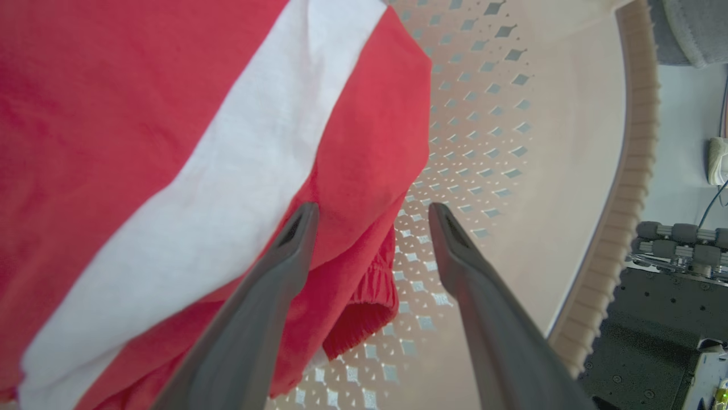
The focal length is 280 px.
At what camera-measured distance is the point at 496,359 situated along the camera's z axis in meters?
0.06

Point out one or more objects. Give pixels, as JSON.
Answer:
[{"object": "basket", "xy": [637, 171]}]

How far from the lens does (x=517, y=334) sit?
2.41 inches

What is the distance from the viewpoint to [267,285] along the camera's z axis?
0.08 meters

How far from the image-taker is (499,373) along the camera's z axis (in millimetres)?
58

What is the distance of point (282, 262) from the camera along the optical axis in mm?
83

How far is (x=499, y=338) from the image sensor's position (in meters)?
0.06

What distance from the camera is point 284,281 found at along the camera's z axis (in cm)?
8.0

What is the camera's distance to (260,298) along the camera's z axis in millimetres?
72
